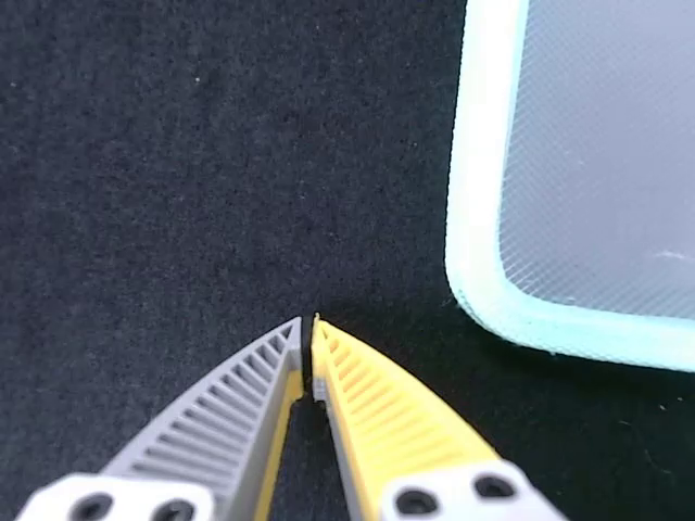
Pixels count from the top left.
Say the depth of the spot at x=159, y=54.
17.3 centimeters.

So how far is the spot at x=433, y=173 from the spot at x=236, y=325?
8.3 centimeters.

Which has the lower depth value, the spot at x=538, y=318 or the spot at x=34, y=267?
The spot at x=538, y=318.

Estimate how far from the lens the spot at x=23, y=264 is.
16.8 centimeters.

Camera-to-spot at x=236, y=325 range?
16.4 centimeters.

